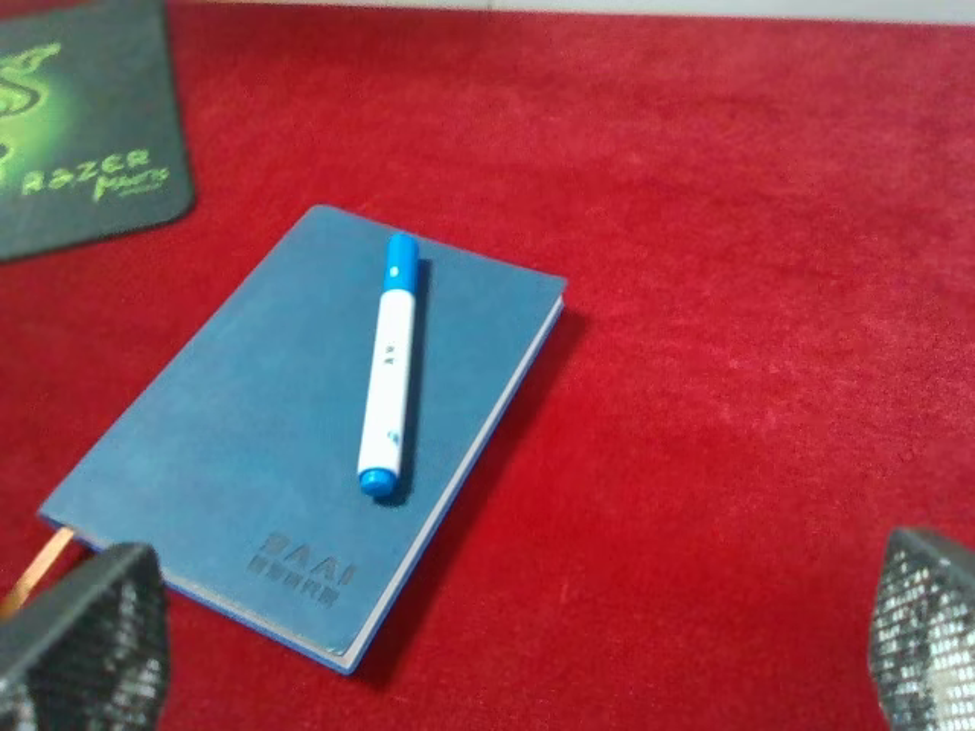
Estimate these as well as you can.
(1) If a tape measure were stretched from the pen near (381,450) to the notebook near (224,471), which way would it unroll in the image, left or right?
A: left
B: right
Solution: A: left
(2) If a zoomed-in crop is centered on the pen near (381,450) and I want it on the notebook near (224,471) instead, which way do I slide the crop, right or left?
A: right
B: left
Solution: B: left
